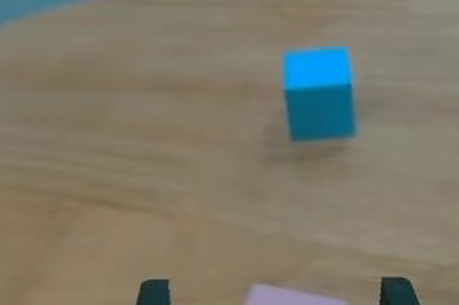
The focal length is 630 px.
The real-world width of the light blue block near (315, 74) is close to 3.0 centimeters.
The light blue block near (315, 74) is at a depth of 28.0 centimeters.
